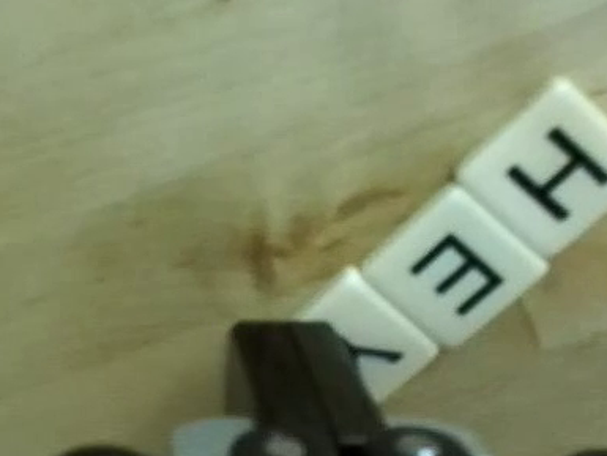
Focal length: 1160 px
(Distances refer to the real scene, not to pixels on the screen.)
| Euclidean distance the spot at pixel (562, 257) to the spot at pixel (160, 239) | 57 mm |
| Euclidean distance the spot at pixel (573, 179) to the spot at pixel (279, 392) | 51 mm |
| Euclidean distance the spot at pixel (346, 299) to the spot at pixel (55, 261) | 43 mm |
| depth reading for the spot at pixel (55, 261) | 169 mm |
| more distant of the spot at pixel (160, 239) / the spot at pixel (279, 392) | the spot at pixel (160, 239) |
| the spot at pixel (562, 257) depth value | 174 mm |
| camera-to-spot at pixel (573, 179) distance | 166 mm |
